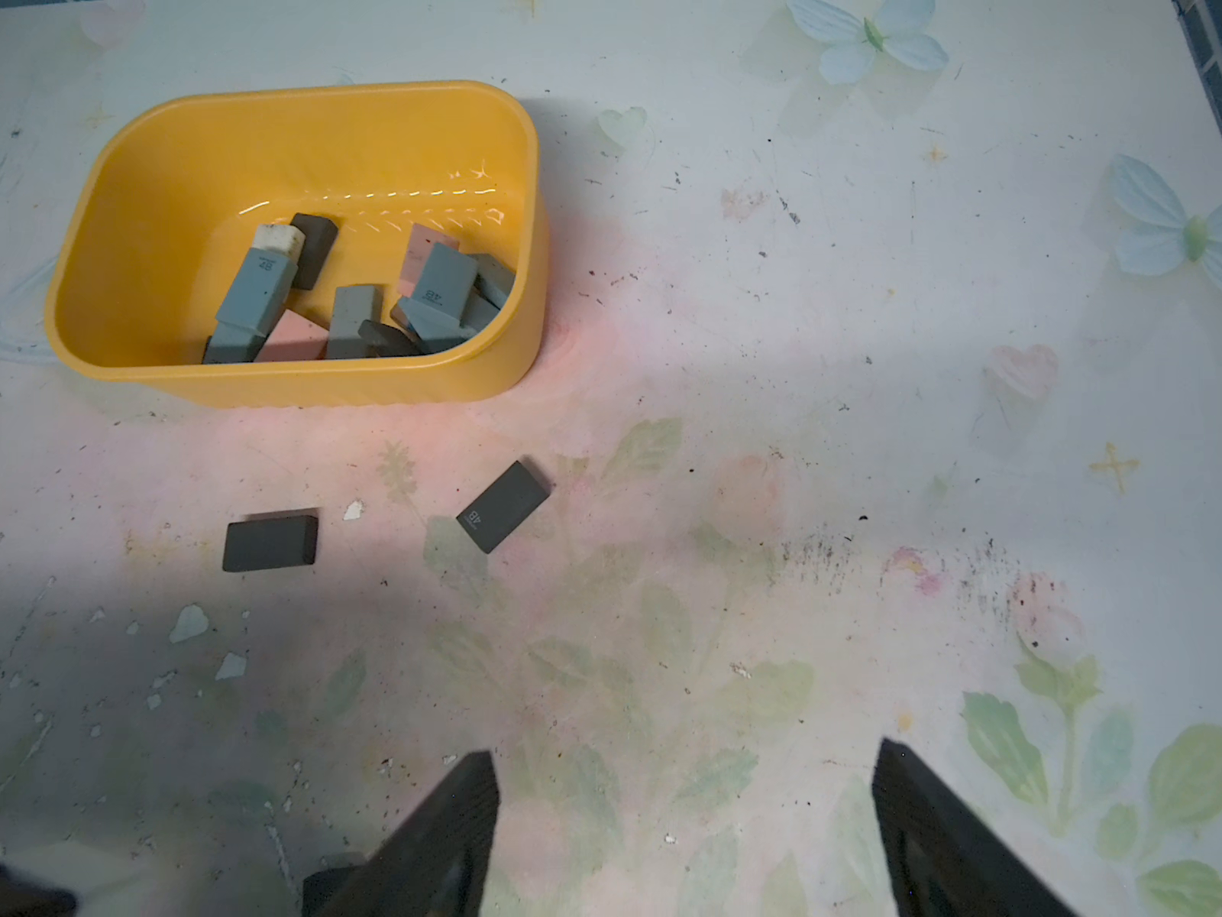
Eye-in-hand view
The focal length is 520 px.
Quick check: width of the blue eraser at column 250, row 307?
approximately 30mm

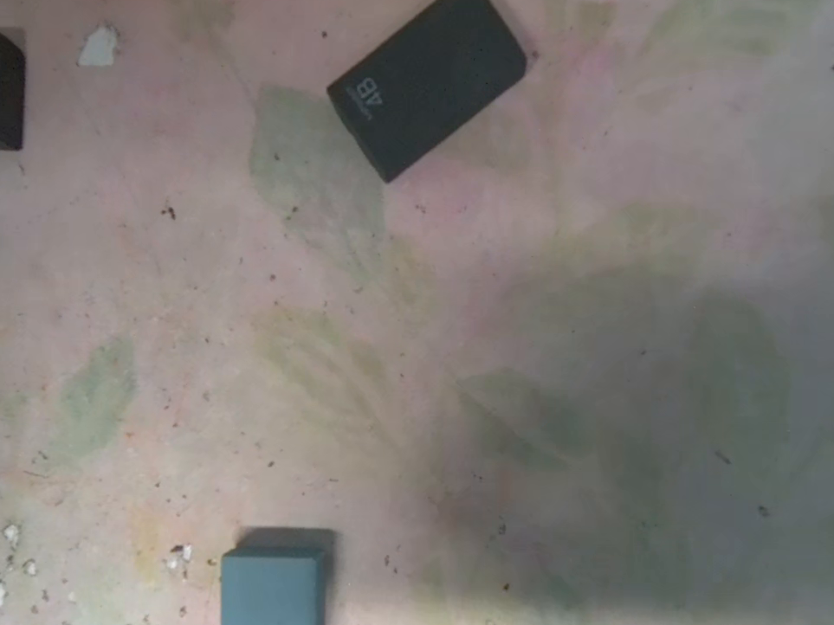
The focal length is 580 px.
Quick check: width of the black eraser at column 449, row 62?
approximately 27mm

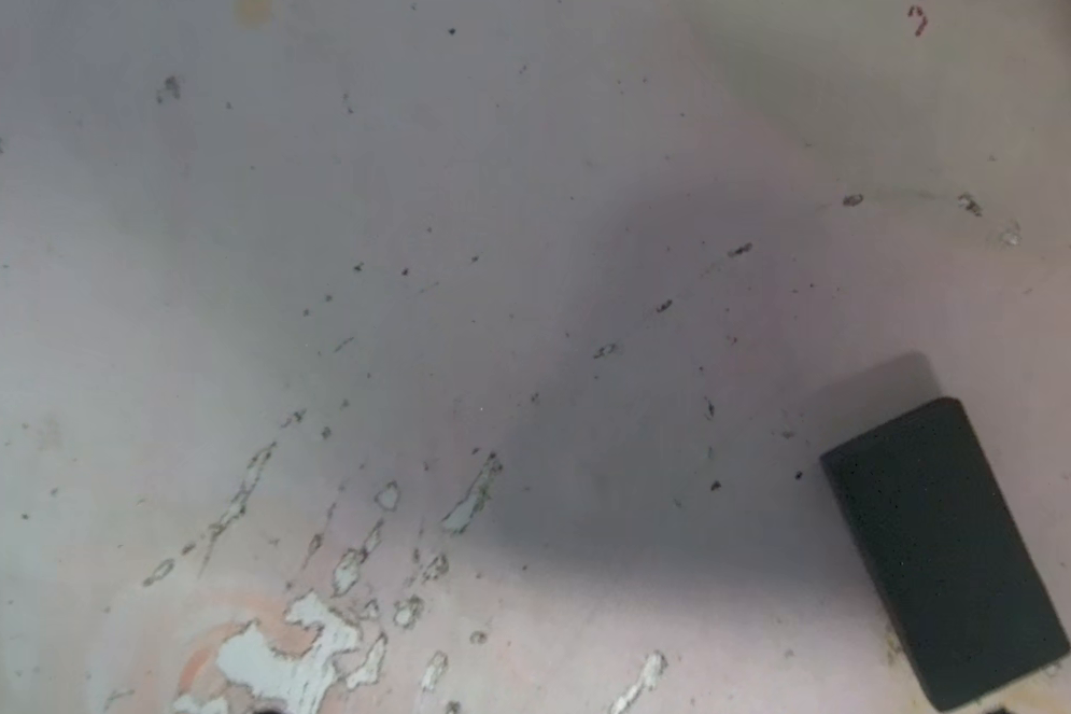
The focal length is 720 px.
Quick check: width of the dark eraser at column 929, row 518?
approximately 25mm

